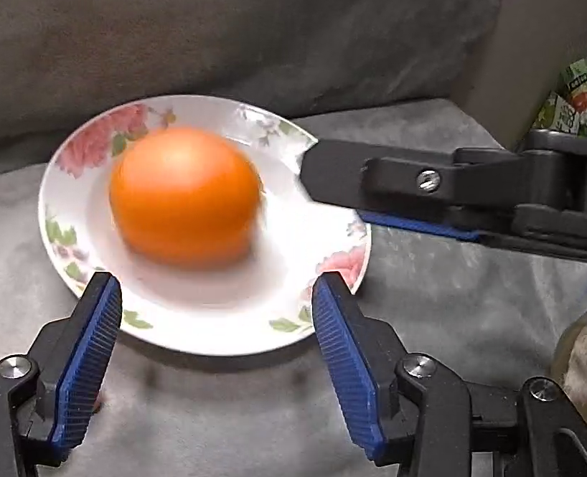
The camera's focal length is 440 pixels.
Q1. So is pixel (173, 106) further from the camera than 200 mm, would you say?
A1. Yep.

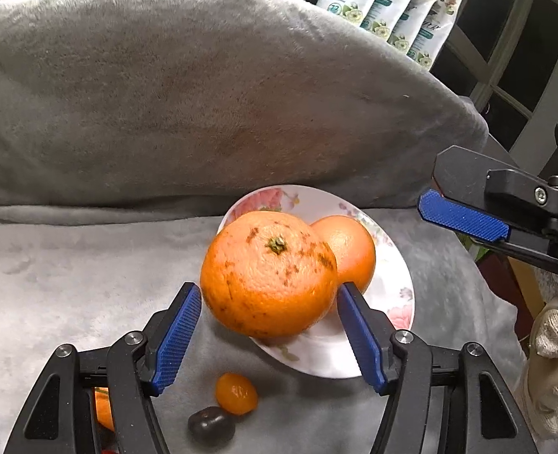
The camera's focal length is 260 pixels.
Q2. So is pixel (275, 302) further from the camera than 200 mm, would you say?
A2. Nope.

